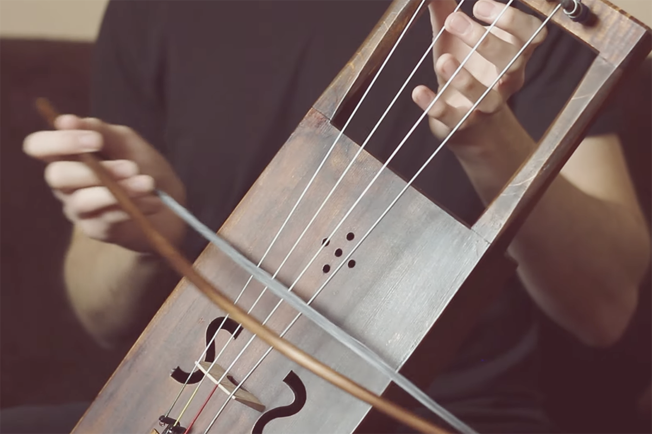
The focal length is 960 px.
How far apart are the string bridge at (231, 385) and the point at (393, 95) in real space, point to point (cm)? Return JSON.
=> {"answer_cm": 48.6}
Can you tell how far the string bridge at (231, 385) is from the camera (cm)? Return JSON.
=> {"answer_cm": 75.4}
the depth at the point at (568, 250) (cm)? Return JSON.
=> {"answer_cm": 98.4}
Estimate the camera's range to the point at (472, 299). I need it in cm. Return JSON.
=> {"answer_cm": 71.3}
